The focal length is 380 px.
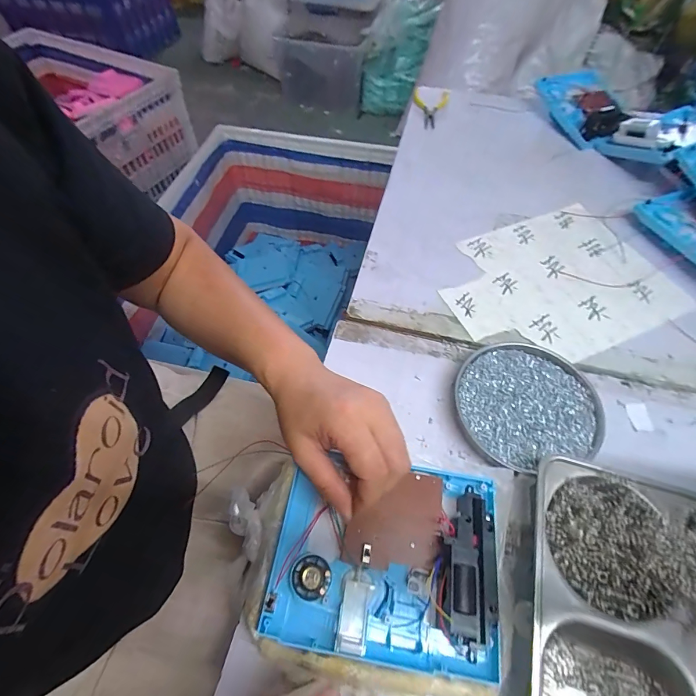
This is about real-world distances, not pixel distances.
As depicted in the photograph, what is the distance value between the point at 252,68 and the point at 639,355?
105.21 inches

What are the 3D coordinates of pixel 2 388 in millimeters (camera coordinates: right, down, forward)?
(-152, 18, 166)

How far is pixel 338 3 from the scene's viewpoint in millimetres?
1856

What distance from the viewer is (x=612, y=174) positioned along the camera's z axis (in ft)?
1.933

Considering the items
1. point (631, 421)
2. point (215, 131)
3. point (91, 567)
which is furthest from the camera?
point (215, 131)

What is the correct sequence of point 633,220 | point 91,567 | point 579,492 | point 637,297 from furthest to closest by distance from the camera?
1. point 633,220
2. point 637,297
3. point 91,567
4. point 579,492

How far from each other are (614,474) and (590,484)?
0.069ft

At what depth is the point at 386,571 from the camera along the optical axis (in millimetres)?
281

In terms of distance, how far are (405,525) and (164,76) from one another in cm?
174.5

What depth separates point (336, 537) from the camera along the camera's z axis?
0.977ft

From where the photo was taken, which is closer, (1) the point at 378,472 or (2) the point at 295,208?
(1) the point at 378,472

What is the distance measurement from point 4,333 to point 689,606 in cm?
44.4

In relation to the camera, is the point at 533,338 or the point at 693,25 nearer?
the point at 533,338

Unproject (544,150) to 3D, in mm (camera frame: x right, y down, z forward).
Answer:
(337, -339, 648)

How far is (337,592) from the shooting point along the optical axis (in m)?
0.277

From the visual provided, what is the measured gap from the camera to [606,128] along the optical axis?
24.43 inches

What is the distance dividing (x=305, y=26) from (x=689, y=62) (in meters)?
1.731

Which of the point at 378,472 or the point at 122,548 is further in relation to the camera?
the point at 122,548

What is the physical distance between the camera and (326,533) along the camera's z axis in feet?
0.979

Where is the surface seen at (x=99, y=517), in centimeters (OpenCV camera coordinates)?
(-15.2, 10.4, 23.1)

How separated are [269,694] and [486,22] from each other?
207.7cm

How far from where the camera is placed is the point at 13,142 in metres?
0.183

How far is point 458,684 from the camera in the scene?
246 mm
